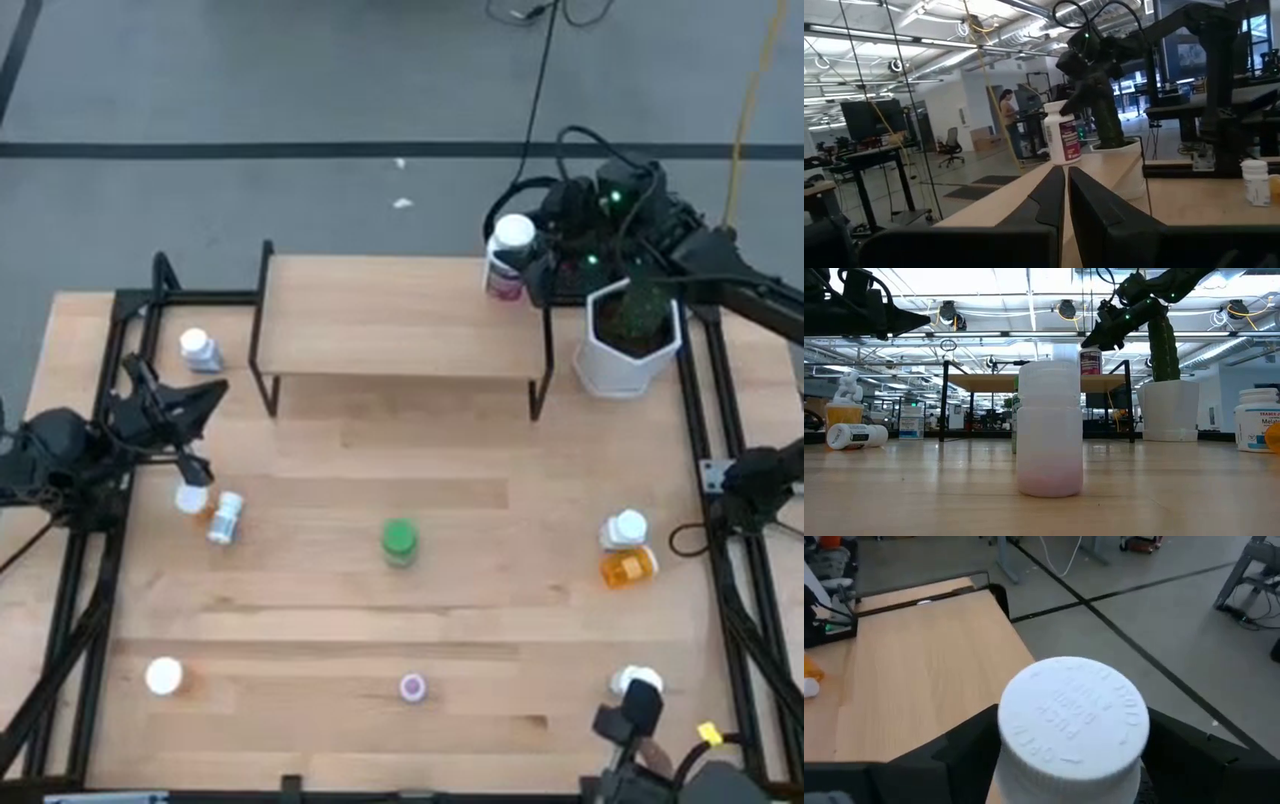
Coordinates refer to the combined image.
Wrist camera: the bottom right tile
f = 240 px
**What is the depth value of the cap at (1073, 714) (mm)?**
81 mm.

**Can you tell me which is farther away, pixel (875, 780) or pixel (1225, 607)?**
Pixel (1225, 607).

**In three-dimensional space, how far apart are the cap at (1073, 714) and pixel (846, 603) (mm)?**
718 mm.

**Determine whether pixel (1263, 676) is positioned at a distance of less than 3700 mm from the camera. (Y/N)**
Y.

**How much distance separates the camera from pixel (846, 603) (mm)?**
578 mm.

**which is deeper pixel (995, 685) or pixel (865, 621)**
Pixel (865, 621).

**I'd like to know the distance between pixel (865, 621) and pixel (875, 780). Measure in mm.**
393 mm.

